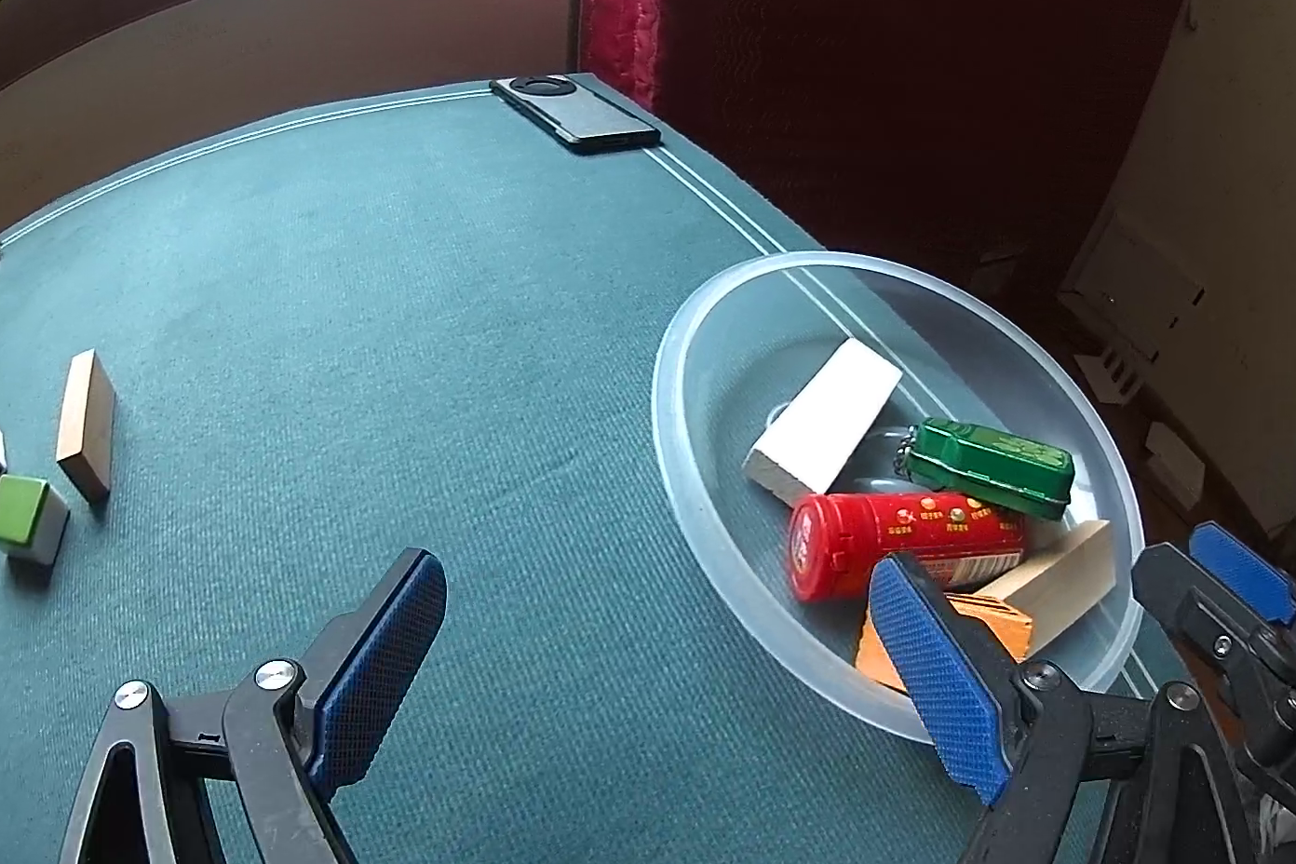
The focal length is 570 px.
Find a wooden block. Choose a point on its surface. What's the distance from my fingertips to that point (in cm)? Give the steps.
Where the fingertips would meet: at (652, 542), depth ≈ 13.1 cm
Wooden block: at (800, 453), depth ≈ 19.8 cm
Ahead = object depth − fingertip depth = 19.8 − 13.1 = 6.7 cm
Right of the fingertips ≈ 5.2 cm
Down from the fingertips ≈ -1.3 cm
Straight-line distance = √(ahead² + right² + down²) = √(6.7² + 5.2² + (-1.3)²) = 8.6 cm
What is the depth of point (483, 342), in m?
0.233
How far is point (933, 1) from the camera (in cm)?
49.1
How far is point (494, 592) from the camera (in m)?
0.164
